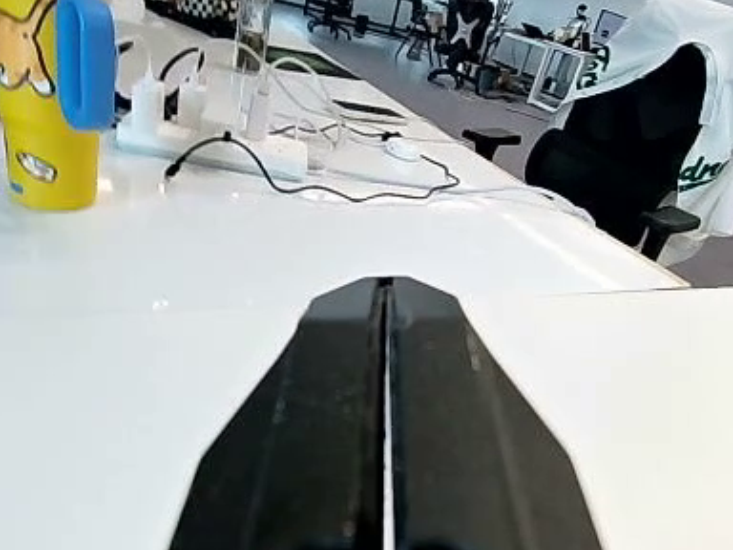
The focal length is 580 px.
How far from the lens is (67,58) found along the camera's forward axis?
1.461ft

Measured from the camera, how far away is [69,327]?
0.38 metres

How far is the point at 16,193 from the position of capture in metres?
0.52

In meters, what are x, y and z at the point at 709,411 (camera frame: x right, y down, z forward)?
(0.270, 0.107, 0.456)

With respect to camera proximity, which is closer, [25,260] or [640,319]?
[25,260]

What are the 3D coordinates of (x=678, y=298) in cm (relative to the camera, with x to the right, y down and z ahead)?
(34.9, 2.6, 64.2)

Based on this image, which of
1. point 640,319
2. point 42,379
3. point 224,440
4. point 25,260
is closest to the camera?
point 224,440

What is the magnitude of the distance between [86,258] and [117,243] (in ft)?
0.12

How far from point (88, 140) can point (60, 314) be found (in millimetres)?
184

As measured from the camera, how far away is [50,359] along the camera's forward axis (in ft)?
1.16

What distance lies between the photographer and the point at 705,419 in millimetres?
447

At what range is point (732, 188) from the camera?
1528 millimetres

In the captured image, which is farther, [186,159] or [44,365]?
[186,159]

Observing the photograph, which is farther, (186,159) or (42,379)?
(186,159)

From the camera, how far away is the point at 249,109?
0.71 meters

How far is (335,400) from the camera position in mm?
67

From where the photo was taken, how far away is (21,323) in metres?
0.38

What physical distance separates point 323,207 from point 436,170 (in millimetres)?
281

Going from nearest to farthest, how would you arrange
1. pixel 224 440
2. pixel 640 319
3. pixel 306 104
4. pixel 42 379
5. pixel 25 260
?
pixel 224 440 < pixel 42 379 < pixel 25 260 < pixel 640 319 < pixel 306 104

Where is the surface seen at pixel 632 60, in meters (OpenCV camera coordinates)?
(0.742, -0.599, 1.580)

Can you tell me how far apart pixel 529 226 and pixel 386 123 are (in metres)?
0.42

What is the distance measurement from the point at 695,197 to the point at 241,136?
130.4cm

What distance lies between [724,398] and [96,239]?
539 millimetres
